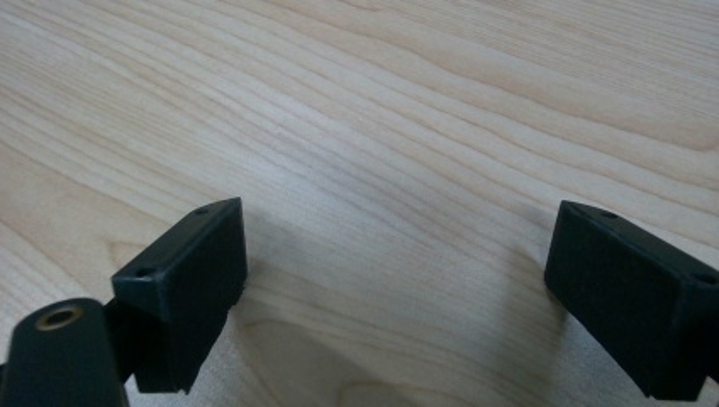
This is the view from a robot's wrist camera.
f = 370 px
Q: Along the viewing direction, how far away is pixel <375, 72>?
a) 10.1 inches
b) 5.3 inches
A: b
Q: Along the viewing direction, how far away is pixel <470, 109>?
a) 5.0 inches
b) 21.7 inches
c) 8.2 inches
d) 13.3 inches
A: a
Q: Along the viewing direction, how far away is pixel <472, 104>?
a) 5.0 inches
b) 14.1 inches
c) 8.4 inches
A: a
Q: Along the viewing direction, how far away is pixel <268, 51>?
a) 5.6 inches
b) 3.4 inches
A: a
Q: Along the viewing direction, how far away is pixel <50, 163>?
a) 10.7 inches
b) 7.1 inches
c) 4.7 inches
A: c
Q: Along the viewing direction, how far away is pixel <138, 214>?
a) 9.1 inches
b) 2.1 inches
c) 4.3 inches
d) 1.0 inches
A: c
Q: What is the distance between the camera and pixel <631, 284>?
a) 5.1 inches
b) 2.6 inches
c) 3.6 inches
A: b
